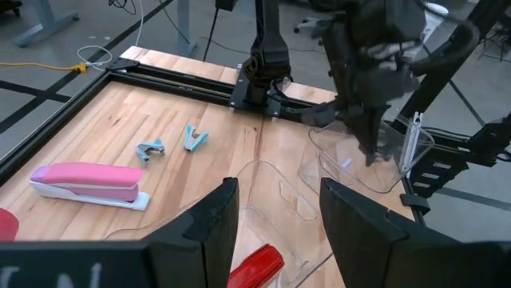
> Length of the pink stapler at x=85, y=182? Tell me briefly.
Estimated 15.8 centimeters.
